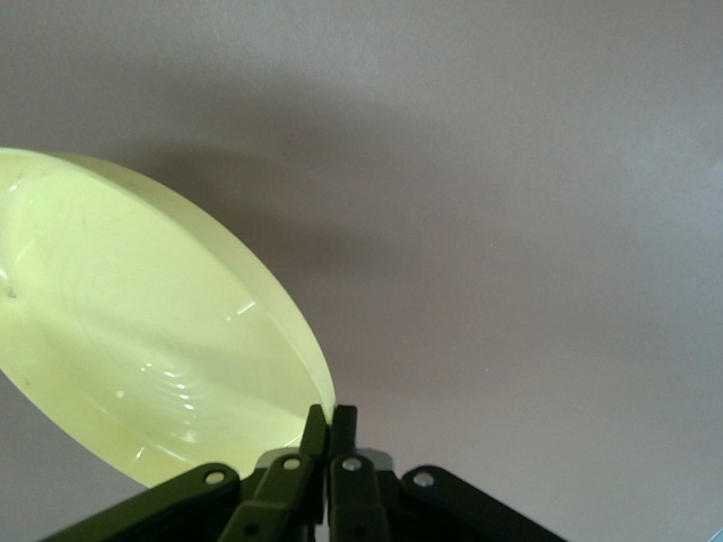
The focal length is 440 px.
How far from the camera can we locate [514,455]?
19.23 inches

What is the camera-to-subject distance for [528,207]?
14.11 inches

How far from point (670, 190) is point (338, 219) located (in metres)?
0.289

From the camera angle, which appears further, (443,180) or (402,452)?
(402,452)

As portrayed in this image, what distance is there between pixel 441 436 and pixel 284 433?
12.16 inches

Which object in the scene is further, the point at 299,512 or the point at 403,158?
the point at 403,158

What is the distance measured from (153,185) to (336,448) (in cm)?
9.8

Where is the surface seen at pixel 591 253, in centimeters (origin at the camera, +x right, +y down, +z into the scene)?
(20.3, -1.7, 38.9)

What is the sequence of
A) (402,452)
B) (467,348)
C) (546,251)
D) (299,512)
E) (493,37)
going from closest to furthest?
(299,512)
(493,37)
(546,251)
(467,348)
(402,452)

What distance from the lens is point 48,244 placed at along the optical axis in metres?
0.166

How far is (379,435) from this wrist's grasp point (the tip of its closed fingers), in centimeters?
29.6

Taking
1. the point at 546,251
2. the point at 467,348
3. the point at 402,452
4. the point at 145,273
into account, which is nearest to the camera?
the point at 145,273

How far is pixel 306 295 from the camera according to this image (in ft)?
1.176

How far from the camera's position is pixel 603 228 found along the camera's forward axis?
1.246ft

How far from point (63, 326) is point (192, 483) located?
0.417 feet

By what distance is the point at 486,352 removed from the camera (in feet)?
1.370

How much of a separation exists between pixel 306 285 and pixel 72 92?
0.202 m

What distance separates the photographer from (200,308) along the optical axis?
165 mm

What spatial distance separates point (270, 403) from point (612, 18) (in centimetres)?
34.2

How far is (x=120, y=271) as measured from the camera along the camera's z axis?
0.165m

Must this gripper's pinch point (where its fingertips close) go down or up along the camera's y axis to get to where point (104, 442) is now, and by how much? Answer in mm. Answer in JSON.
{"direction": "down", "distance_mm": 22}

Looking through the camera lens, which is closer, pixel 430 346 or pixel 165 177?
pixel 165 177

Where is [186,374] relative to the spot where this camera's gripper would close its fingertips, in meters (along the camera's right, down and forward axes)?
(-0.066, -0.016, 0.025)

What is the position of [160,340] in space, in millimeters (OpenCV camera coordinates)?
(-85, 28, 182)

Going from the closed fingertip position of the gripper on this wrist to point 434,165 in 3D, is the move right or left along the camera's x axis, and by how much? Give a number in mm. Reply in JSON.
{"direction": "right", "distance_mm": 64}

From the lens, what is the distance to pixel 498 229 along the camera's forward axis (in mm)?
363

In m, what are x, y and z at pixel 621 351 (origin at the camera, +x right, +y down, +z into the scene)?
(0.265, 0.081, 0.447)
